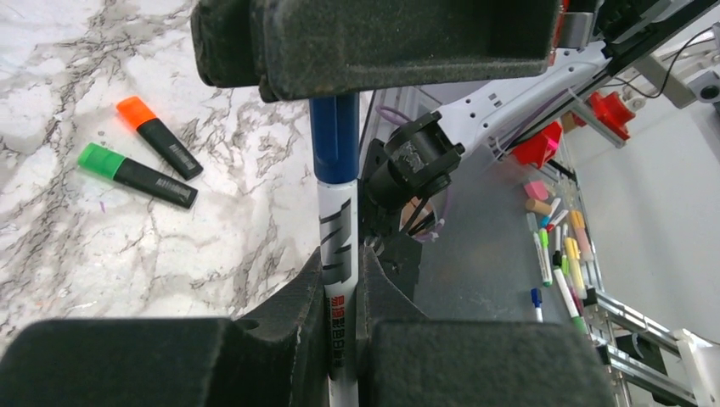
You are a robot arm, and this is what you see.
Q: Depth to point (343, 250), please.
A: 9.4cm
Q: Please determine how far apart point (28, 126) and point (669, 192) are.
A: 284.2cm
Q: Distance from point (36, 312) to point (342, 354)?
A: 30.9cm
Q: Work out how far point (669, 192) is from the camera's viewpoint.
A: 219.1cm
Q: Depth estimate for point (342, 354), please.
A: 10.6cm
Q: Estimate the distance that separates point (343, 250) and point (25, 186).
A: 36.7cm
